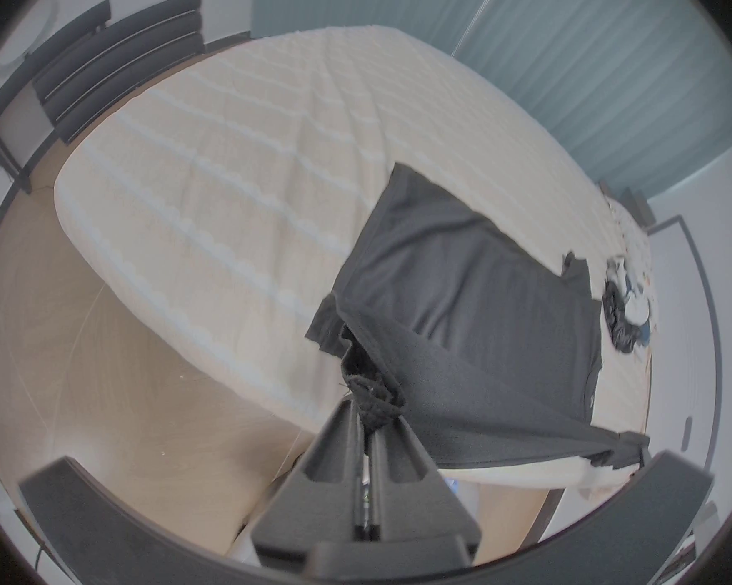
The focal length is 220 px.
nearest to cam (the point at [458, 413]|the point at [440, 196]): The point at [458, 413].
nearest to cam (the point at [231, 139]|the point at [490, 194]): The point at [231, 139].
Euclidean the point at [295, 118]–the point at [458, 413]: 44 cm.
